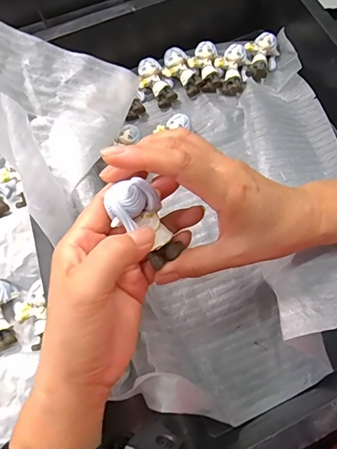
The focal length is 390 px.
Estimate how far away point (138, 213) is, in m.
0.244
